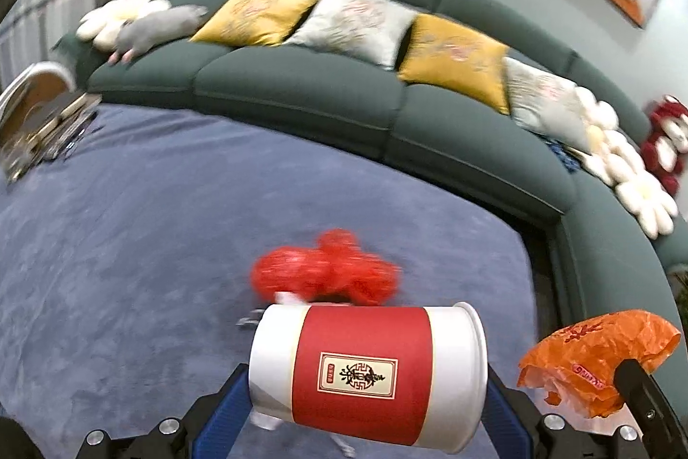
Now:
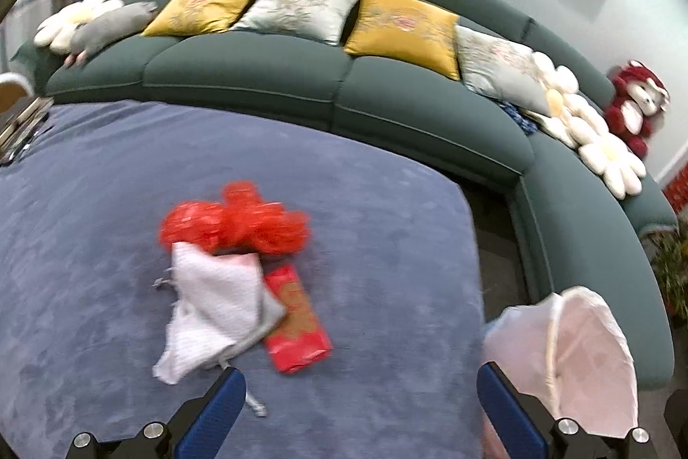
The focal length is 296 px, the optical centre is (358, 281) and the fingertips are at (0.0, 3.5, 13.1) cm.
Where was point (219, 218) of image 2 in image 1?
[323, 270]
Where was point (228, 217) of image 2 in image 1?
[331, 268]
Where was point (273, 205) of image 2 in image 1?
[373, 258]
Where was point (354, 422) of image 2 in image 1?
out of view
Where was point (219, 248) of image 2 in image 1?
[317, 298]
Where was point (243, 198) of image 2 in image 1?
[344, 249]
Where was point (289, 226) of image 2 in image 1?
[387, 280]
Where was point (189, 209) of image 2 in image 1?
[289, 256]
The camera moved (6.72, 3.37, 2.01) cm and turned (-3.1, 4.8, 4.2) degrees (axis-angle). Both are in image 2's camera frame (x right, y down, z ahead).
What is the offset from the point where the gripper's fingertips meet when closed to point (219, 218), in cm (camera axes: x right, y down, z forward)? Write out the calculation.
In image 1: (323, 270)
Lens distortion: too large to triangulate
Depth ≈ 23.1 cm
Right of the camera ≈ -11.9 cm
Down from the camera ≈ -5.4 cm
Offset = (right, down, depth) - fingertips = (-11.9, -5.4, 23.1) - (0.0, 3.5, 13.1) = (-11.9, -8.9, 10.0) cm
Between the fingers? no
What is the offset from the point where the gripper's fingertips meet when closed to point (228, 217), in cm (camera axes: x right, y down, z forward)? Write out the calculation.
In image 1: (331, 268)
Lens distortion: too large to triangulate
Depth ≈ 24.0 cm
Right of the camera ≈ -11.5 cm
Down from the camera ≈ -5.7 cm
Offset = (right, down, depth) - fingertips = (-11.5, -5.7, 24.0) - (0.0, 3.5, 13.1) = (-11.5, -9.2, 10.9) cm
Between the fingers? no
